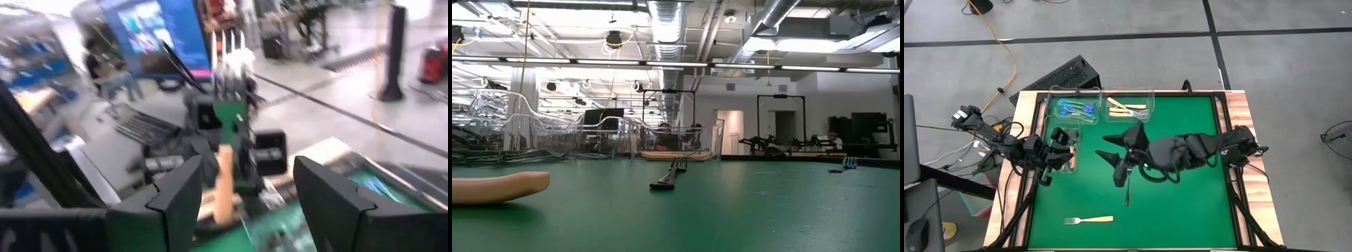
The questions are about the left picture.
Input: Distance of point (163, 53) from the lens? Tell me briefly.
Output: Somewhere near 1.05 m.
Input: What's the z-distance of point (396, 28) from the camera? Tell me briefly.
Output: Maybe 2.28 m.
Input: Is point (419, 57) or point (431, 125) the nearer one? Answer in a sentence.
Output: Point (431, 125) is closer.
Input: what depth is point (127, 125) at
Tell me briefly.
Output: Somewhere near 1.18 m.
